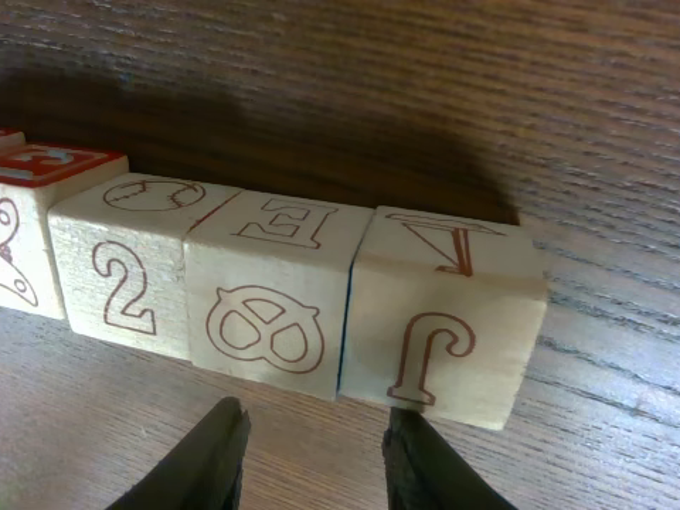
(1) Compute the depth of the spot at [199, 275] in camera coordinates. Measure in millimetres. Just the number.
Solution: 83
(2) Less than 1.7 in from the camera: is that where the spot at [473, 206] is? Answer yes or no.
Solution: No.
